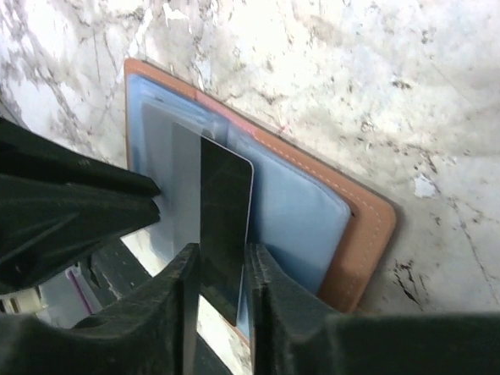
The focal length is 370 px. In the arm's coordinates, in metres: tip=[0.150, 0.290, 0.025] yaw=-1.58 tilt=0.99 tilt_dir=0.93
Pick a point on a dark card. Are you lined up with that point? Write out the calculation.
Dark card: at (225, 204)
Spot straight below the gripper: (240, 244)
Error right in the image ≈ -0.009 m
Error up in the image ≈ 0.016 m
Image right, in the arm's axes = (cos(yaw), sin(yaw)) = (cos(-1.58), sin(-1.58)) = (-0.009, -1.000)
Image up, in the arm's axes = (-sin(yaw), cos(yaw)) = (1.000, -0.009)
Move = error right × image right + error up × image up = -0.009 × (-0.009, -1.000) + 0.016 × (1.000, -0.009) = (0.016, 0.009) m
Target = tip + move = (0.150, 0.290) + (0.016, 0.009) = (0.166, 0.299) m
Distance to move = √(0.016² + 0.009²) = 0.018 m
Lined up (within 0.02 m)? 0.018 < 0.02, so yes
